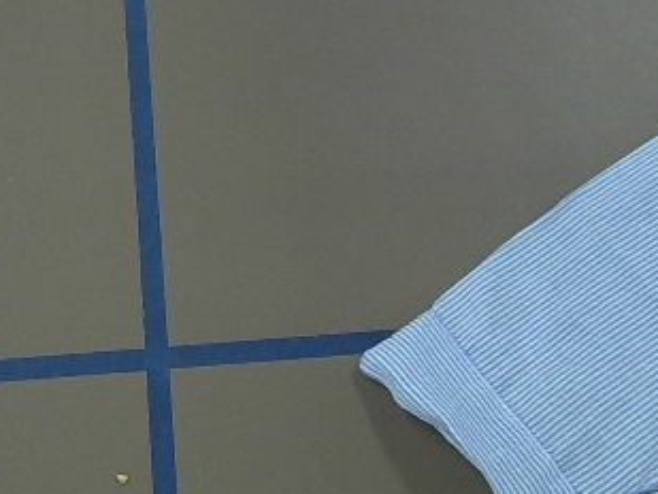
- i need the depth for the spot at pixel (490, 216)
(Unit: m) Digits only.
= 0.464
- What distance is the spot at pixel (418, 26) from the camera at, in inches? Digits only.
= 19.4
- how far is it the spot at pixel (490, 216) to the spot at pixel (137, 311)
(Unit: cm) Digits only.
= 16.8
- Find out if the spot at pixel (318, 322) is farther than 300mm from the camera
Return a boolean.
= True
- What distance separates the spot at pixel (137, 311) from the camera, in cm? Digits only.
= 43.0
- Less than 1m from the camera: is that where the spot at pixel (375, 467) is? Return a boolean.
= True
